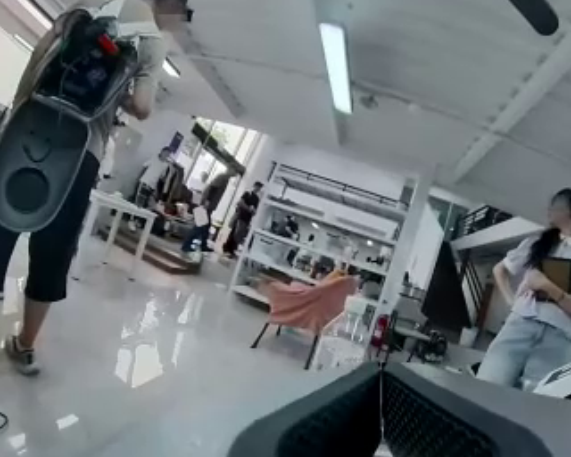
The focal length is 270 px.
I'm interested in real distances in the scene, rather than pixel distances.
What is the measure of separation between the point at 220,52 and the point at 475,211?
510.6 cm

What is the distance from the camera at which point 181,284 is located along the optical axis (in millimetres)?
3634

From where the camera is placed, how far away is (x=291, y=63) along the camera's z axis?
2939mm

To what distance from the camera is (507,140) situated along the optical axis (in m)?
2.13

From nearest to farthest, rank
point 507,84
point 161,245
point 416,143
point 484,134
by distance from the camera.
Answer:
point 507,84 < point 484,134 < point 416,143 < point 161,245

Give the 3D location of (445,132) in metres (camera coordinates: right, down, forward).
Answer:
(1.880, -1.215, 2.782)

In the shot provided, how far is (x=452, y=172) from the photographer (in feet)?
11.36

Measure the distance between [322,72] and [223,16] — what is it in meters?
1.25

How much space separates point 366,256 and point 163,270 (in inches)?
115.98

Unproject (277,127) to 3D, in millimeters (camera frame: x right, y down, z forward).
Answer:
(-191, -1734, 4643)

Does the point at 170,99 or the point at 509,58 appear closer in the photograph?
the point at 509,58

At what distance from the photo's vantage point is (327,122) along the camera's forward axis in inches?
154.20

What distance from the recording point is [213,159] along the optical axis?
19.353ft

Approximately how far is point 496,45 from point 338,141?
2.79 m

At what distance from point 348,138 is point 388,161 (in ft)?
2.42

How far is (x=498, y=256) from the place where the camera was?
418.0 centimetres

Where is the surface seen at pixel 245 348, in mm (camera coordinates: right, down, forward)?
(-383, 1028, 2304)

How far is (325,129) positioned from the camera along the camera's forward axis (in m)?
4.17

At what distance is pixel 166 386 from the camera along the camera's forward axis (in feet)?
4.73

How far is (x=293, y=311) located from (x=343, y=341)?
199.8 cm

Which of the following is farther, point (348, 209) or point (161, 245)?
point (161, 245)

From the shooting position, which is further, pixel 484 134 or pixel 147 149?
pixel 147 149

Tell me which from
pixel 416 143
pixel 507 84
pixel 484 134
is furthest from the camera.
pixel 416 143
